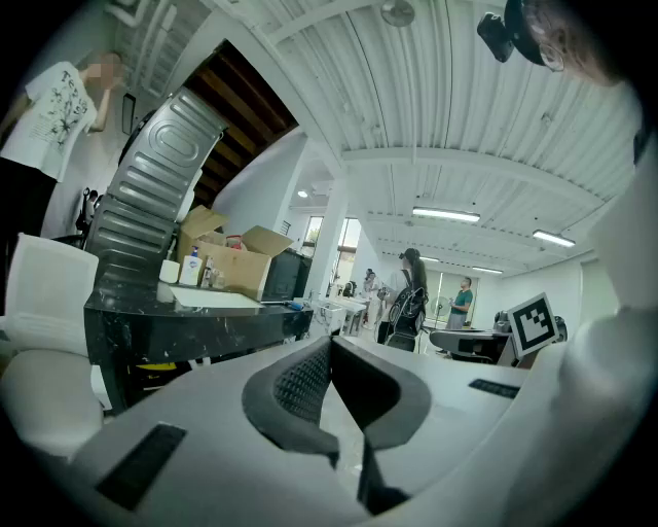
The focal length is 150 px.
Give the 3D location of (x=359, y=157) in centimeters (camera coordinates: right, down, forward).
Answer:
(42.1, -149.2, 194.3)

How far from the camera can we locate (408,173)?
2.139 metres

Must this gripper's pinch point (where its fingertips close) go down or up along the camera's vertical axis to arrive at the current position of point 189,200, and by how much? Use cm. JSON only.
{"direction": "up", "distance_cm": 49.5}

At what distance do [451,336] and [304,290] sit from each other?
221.9cm

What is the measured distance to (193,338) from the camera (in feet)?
1.169

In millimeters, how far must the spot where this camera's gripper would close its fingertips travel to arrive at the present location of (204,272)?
973

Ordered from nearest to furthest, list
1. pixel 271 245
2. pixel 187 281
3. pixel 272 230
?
1. pixel 187 281
2. pixel 271 245
3. pixel 272 230

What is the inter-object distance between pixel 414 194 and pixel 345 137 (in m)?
1.561

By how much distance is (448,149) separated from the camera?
143.4 cm

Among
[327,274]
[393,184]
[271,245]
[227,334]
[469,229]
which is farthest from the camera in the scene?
[469,229]

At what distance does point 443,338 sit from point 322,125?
7.111ft

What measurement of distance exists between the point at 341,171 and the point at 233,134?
5.159 feet

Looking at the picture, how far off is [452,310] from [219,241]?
13.681ft

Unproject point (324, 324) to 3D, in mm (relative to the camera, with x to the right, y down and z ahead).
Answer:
(-50, 586, 1415)

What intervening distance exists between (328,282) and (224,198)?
85.57 inches

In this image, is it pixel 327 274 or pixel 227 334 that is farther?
pixel 327 274

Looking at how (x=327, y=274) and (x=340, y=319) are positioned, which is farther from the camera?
(x=327, y=274)

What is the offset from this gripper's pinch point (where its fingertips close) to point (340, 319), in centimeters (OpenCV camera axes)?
(11.5, 57.0, 153.9)

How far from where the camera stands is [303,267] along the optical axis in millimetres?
2384

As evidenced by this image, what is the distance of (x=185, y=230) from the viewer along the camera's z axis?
0.811 meters

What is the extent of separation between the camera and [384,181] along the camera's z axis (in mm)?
2532

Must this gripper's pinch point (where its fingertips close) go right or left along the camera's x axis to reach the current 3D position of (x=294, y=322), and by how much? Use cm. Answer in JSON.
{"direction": "left", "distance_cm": 20.4}

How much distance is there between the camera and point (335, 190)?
93.92 inches

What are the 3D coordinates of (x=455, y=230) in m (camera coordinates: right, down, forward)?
(2.990, -0.781, 3.052)

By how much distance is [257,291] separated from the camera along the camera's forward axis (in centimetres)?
109.6

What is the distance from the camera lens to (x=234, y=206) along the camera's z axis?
6.316ft

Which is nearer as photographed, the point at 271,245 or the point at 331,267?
the point at 271,245
